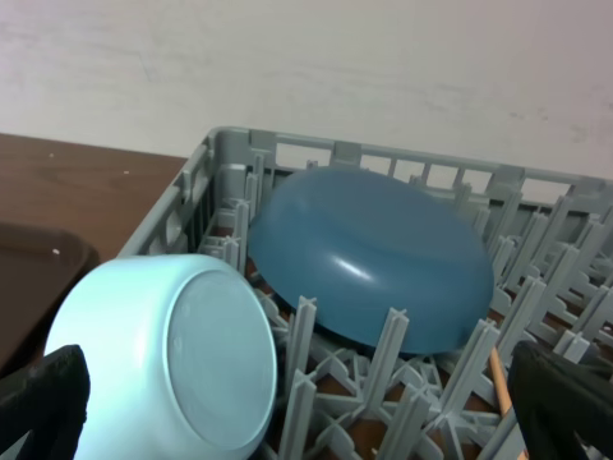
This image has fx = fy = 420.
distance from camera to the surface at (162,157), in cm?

60.0 cm

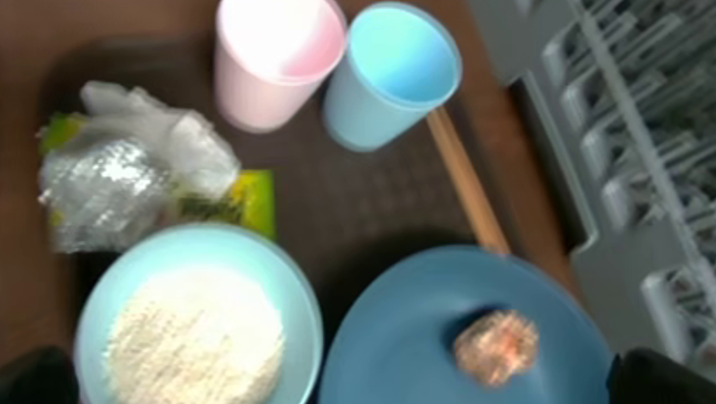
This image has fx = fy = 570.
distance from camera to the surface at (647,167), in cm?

38.1 cm

